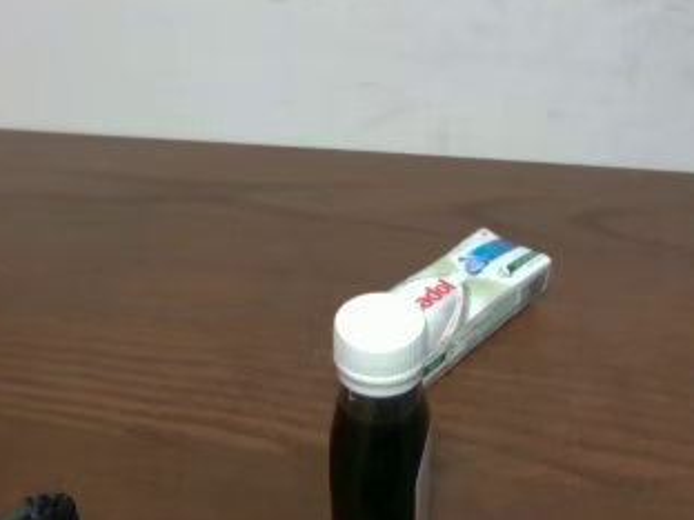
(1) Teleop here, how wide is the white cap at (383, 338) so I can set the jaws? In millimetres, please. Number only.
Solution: 29
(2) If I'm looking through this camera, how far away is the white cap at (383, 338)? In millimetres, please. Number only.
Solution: 227
